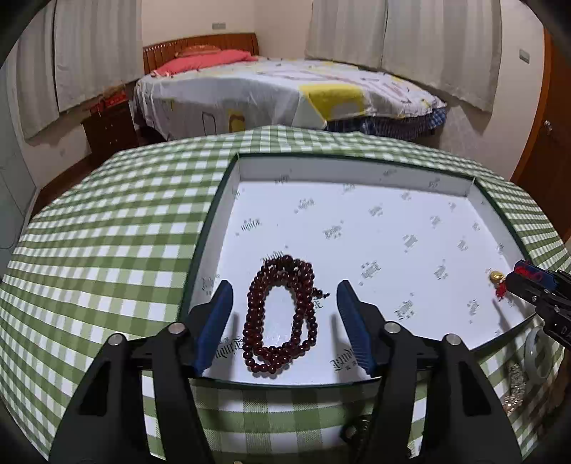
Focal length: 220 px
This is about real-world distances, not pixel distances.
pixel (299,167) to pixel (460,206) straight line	22.2 cm
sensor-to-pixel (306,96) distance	36.8 cm
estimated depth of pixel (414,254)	17.1 cm
